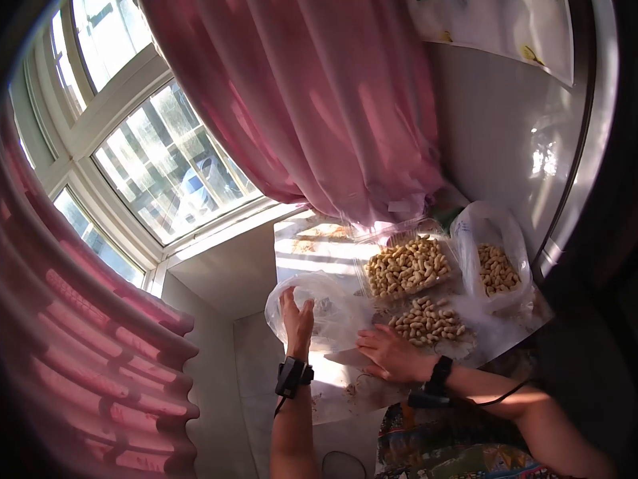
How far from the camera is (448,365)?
31.9cm

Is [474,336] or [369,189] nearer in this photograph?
[474,336]

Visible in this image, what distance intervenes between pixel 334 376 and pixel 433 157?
65.2 centimetres

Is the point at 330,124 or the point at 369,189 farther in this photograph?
the point at 369,189

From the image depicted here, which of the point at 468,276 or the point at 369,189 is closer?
the point at 468,276

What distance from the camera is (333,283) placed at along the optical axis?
0.496 metres

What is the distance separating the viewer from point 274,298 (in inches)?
20.13

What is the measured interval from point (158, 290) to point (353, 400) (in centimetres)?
88.9

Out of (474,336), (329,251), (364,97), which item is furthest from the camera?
(329,251)

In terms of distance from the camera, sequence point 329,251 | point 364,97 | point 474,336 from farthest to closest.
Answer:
1. point 329,251
2. point 364,97
3. point 474,336

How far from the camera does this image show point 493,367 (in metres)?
0.406

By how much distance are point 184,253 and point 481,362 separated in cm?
110.2

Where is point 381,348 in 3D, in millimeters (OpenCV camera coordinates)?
(106, 195, 392)

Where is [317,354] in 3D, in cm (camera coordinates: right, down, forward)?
(-1.0, 25.3, 49.6)

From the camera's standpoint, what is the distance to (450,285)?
0.483 meters

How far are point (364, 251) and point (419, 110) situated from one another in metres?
0.419

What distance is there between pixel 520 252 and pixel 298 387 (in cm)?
51.4

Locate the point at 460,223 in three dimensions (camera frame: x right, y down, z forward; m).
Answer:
(0.294, -0.032, 0.447)

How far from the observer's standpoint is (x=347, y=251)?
656 millimetres

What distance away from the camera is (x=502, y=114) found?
0.529 metres

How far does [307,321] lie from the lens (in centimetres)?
43.3

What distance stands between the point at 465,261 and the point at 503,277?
0.122 meters

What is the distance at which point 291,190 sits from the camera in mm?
792
